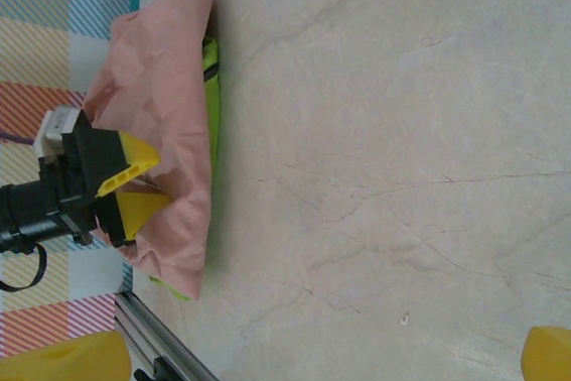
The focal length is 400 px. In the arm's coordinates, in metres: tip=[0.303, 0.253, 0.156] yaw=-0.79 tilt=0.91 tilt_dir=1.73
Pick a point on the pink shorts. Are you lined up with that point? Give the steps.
Pink shorts: pixel (161, 80)
Spot straight below the gripper: (536, 276)
Offset right in the picture: about -0.316 m
Offset up in the picture: about 0.163 m
Picture right, in the arm's axes = (cos(yaw), sin(yaw)) = (cos(-0.79), sin(-0.79)) = (0.704, -0.710)
Picture up, in the arm's axes = (-sin(yaw), cos(yaw)) = (0.710, 0.704)
Move = offset right * picture right + offset up * picture up = -0.316 * (0.704, -0.710) + 0.163 * (0.710, 0.704) = (-0.107, 0.339) m
Target = tip + move = (0.303, 0.253) + (-0.107, 0.339) = (0.196, 0.592) m
Length of the move = sqrt((-0.107)^2 + 0.339^2) = 0.355 m
Lined up (within 0.02 m)? 0.355 >= 0.02, so no
